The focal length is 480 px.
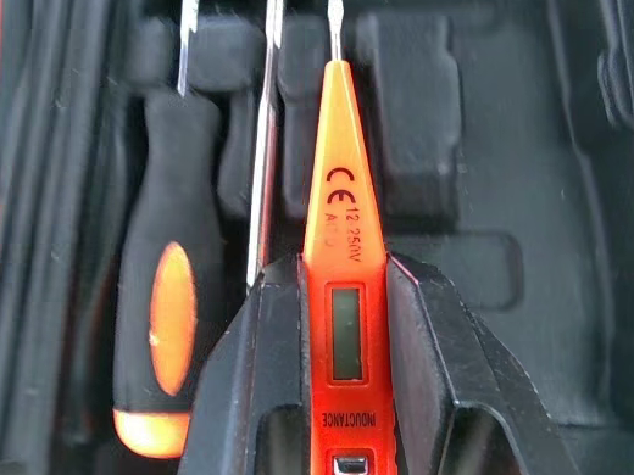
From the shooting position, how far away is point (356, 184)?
9.8 centimetres

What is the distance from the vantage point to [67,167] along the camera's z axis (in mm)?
111

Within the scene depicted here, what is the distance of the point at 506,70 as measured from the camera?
5.00 inches

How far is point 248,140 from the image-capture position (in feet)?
0.38

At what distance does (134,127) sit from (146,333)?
0.05m

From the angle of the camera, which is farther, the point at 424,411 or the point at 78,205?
the point at 78,205

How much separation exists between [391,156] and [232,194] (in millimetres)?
38

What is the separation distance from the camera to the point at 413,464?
2.80 inches

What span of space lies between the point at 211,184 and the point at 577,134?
0.09 metres

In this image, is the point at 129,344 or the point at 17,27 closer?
the point at 129,344

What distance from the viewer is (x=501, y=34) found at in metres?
0.13

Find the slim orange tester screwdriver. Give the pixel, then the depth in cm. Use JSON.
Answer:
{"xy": [338, 238], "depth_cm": 9.5}

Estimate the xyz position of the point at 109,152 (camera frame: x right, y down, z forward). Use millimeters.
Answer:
(-50, -20, 115)

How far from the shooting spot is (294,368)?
6.3 centimetres

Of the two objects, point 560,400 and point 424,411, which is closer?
point 424,411

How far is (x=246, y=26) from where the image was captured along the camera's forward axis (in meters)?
0.12

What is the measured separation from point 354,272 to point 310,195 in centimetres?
1.9

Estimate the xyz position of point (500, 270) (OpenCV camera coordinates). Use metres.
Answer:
(0.044, 0.008, 0.116)
